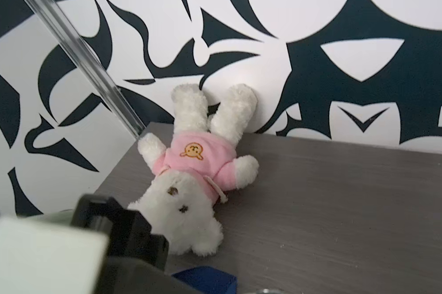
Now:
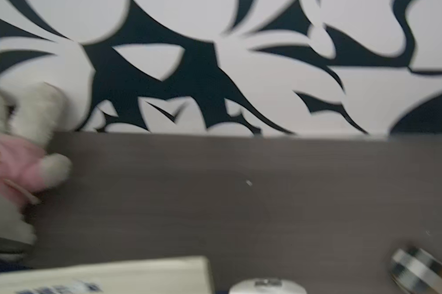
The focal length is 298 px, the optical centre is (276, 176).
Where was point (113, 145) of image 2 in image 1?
[291, 151]
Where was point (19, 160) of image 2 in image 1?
[218, 158]
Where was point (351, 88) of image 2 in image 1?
out of view
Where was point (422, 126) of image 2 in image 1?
out of view
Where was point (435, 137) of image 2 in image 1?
out of view
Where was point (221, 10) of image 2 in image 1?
out of view
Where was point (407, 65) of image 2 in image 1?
out of view
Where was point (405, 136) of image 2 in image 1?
out of view
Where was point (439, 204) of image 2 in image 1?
out of view
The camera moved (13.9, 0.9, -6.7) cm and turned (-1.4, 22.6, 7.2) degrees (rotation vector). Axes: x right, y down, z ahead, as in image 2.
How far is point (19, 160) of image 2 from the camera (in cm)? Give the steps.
In image 1: (218, 158)
Lens distortion: small
With the camera's turn undone = (218, 158) rotated by (1.4, -22.6, -7.2) degrees = (75, 164)
Shift in x = 75 − 19 = 56 px
Pixels from centre = 75 − 276 = -201 px
Depth = (focal length × move right − pixels from centre × move ahead) ÷ shift = (298 × 13.9 − (-201) × (-6.7)) ÷ 56 = (4142.2 − 1346.7) ÷ 56 = 2795.5 ÷ 56 = 49.9 cm
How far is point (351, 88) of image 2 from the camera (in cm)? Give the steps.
In image 1: out of view, so can't triangulate
Depth by eye ≈ 52.7 cm
